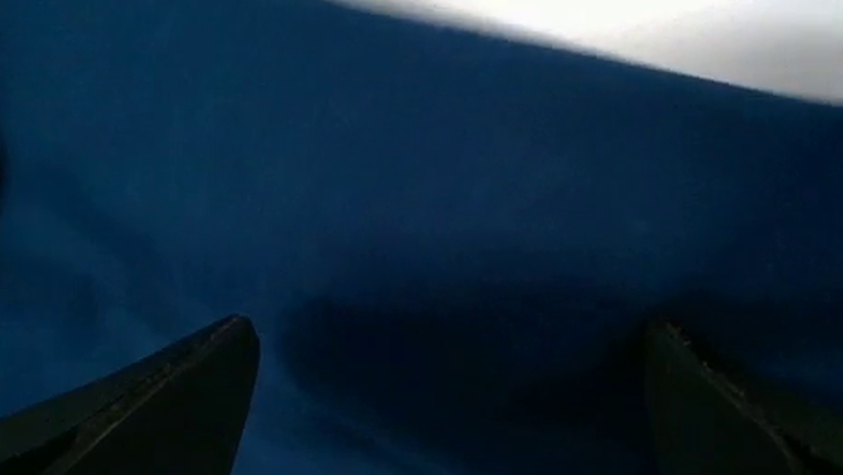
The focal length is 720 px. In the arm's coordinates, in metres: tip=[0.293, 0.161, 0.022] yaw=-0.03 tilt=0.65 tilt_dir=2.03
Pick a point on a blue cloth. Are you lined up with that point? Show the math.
Blue cloth: at (448, 218)
Where the gripper would land if lowered vertically: (457, 327)
Offset right in the image: about -0.002 m
Offset up in the image: about 0.024 m
Image right, in the arm's axes = (cos(yaw), sin(yaw)) = (cos(-0.03), sin(-0.03)) = (1.000, -0.030)
Image up, in the arm's axes = (-sin(yaw), cos(yaw)) = (0.030, 1.000)
Move = offset right * image right + offset up * image up = -0.002 * (1.000, -0.030) + 0.024 * (0.030, 1.000) = (-0.001, 0.024) m
Target = tip + move = (0.293, 0.161) + (-0.001, 0.024) = (0.292, 0.185) m
Length of the move = sqrt((-0.001)^2 + 0.024^2) = 0.024 m
Lined up (within 0.02 m)? 0.024 >= 0.02, so no
